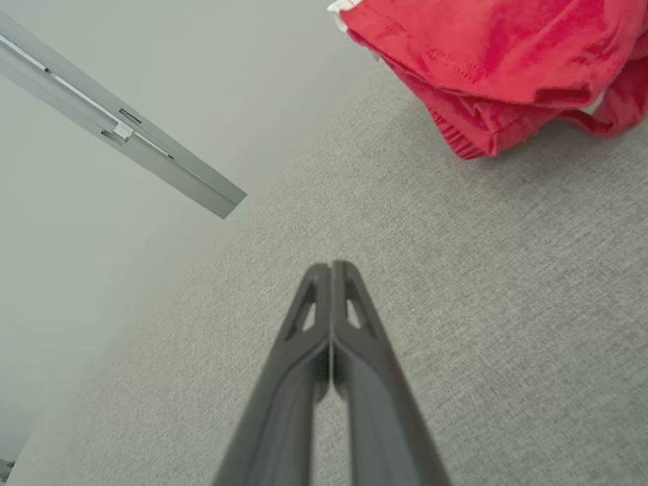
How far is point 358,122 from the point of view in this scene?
1.114 feet

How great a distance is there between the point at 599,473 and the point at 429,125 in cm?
19.7

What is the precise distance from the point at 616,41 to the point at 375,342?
13.4 centimetres

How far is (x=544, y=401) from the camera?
5.65 inches

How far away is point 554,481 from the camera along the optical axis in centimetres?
13.2

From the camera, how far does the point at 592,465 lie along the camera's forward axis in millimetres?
128

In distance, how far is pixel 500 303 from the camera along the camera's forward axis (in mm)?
171

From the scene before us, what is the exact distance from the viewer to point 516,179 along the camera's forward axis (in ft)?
0.643

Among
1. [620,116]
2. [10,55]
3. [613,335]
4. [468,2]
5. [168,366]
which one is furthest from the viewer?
[10,55]

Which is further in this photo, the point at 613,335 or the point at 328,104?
the point at 328,104

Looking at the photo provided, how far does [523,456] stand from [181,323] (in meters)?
0.297

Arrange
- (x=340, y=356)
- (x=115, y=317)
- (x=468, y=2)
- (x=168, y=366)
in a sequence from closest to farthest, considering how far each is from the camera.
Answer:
(x=340, y=356) < (x=468, y=2) < (x=168, y=366) < (x=115, y=317)

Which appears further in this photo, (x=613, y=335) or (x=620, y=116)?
(x=620, y=116)

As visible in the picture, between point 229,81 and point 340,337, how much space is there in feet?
2.182

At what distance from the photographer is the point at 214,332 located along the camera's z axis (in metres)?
0.315

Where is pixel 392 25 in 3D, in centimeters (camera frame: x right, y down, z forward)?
(3.3, -10.6, 20.7)

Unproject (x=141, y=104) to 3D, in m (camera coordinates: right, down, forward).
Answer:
(-0.289, -0.218, 0.664)

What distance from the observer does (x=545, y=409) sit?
14.3 centimetres

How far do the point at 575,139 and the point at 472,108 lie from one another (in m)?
0.051

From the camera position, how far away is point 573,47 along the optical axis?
145mm

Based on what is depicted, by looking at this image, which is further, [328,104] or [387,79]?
[328,104]

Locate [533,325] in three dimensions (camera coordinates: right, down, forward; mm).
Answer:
(77, 31, 158)

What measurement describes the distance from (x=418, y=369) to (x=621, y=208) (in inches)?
3.90
